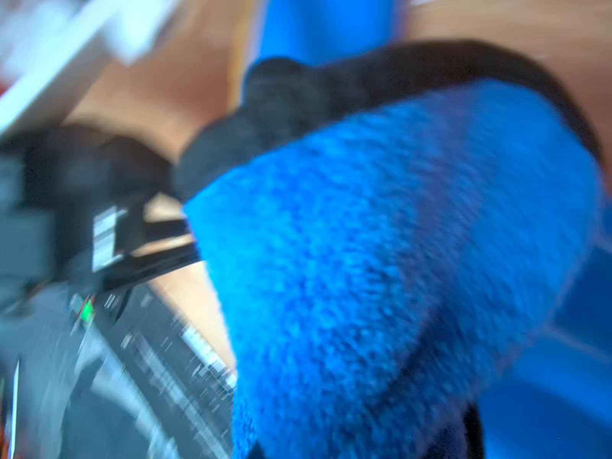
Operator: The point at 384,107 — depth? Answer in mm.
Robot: Estimated at 50 millimeters.
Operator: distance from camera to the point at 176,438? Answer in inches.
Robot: Close to 11.5 inches.
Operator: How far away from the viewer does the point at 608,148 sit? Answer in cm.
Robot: Depth: 13.7 centimeters.
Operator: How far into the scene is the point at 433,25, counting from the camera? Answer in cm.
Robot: Close to 18.4 centimeters.
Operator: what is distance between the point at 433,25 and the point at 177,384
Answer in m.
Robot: 0.400 meters or so.
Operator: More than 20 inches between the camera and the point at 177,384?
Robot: Nope.
